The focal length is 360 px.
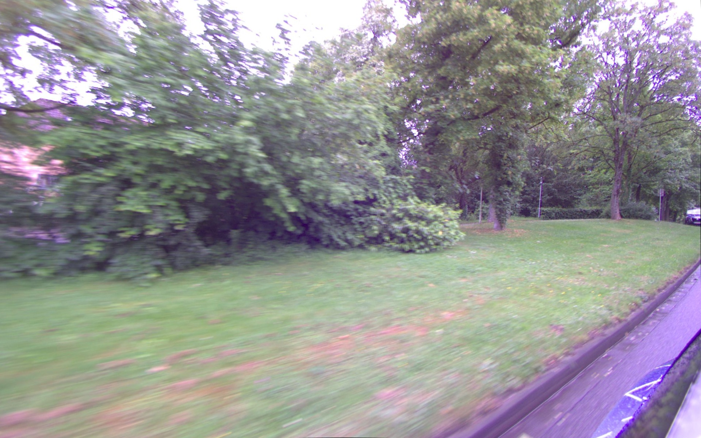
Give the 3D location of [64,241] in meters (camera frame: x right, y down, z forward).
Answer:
(-4.89, 0.45, 6.30)

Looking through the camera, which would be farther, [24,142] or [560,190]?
[560,190]

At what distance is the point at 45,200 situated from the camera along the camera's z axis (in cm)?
572

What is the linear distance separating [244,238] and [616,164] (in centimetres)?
3296

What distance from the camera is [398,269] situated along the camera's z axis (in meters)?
7.69

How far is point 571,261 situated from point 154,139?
9.61 meters

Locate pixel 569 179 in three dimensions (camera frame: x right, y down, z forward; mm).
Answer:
(22602, -3444, 36660)

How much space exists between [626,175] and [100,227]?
36.4m

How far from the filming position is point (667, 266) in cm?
892

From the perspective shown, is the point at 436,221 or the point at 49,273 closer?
the point at 49,273

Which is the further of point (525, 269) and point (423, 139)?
point (423, 139)

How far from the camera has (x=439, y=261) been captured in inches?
344

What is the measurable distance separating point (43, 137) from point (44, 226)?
4.87 feet

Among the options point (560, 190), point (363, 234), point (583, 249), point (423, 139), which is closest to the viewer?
point (363, 234)

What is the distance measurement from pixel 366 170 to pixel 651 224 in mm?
23799

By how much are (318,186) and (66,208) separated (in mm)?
4358

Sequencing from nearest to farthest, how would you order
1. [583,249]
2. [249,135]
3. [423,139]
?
[249,135]
[583,249]
[423,139]

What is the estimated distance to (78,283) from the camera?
5.70 m

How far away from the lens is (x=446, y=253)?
32.4 ft

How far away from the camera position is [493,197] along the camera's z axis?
55.9 feet

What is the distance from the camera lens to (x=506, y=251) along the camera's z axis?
10.4m

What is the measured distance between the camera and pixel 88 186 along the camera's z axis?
582 centimetres

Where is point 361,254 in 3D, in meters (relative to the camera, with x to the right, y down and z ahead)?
(0.39, 0.96, 9.18)
